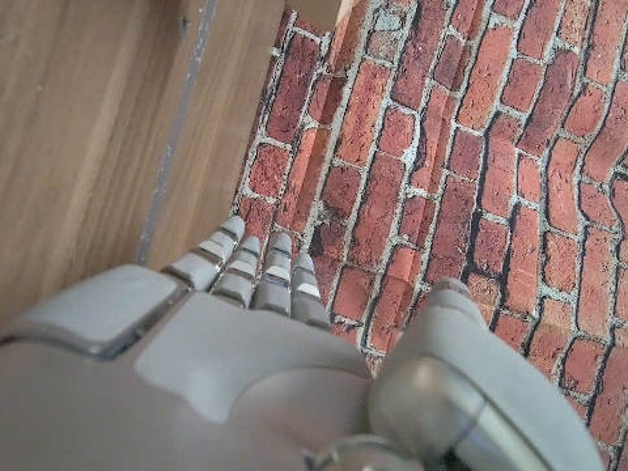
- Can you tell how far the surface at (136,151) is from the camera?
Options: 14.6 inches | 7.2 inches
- 7.2 inches
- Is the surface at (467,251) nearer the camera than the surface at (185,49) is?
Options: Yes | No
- No
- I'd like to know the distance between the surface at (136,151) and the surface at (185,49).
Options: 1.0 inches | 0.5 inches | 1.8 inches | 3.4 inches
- 3.4 inches
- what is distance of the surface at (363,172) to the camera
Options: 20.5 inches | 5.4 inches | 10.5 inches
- 20.5 inches
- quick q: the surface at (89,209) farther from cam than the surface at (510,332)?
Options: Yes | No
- No
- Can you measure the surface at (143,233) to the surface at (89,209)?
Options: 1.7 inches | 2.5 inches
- 2.5 inches
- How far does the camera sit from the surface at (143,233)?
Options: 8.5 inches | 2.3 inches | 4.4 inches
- 8.5 inches
